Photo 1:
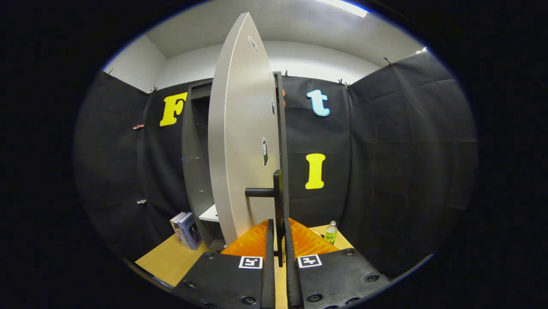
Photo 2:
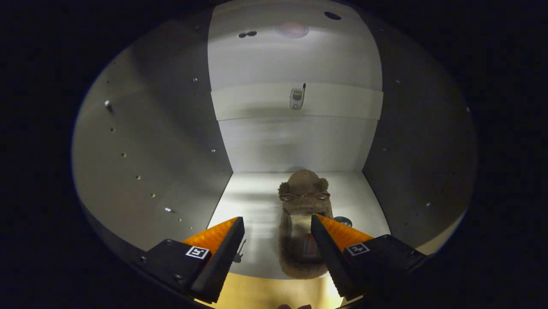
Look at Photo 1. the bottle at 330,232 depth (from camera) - 585 millimeters
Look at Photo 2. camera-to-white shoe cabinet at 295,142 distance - 283 millimeters
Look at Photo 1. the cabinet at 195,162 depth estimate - 505 millimeters
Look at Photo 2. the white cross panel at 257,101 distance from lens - 231 millimeters
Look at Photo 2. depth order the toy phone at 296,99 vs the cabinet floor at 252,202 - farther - The cabinet floor
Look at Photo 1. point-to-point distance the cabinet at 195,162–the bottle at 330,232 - 734 millimeters
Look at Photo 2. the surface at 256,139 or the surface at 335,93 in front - The surface at 335,93
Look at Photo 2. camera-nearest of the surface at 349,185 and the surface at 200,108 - The surface at 200,108
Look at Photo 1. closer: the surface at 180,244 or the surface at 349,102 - The surface at 180,244
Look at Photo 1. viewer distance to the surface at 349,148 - 1031 millimeters
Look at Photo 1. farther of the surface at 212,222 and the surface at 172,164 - The surface at 172,164
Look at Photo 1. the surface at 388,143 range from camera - 680 millimeters
